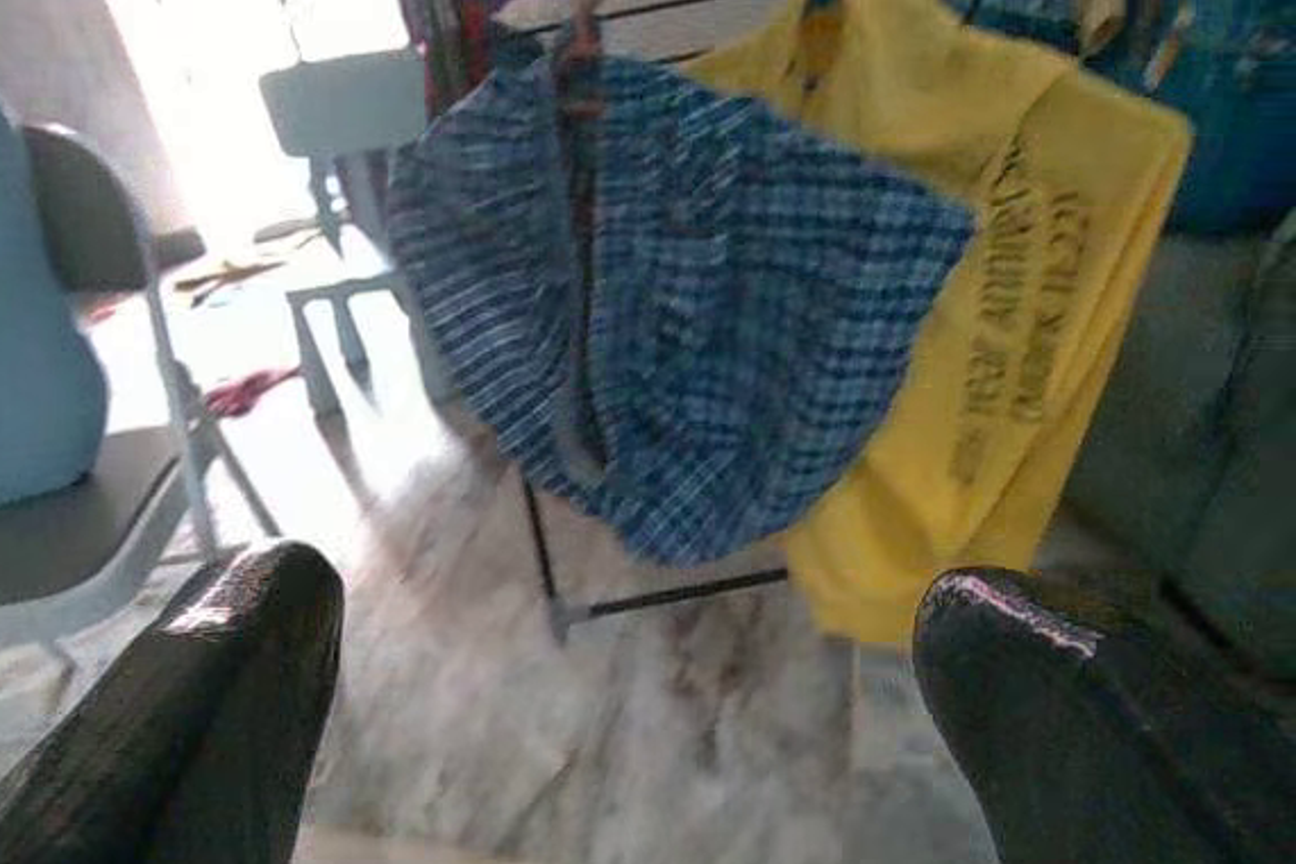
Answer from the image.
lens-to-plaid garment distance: 55.7 cm
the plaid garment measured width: 37.5 cm
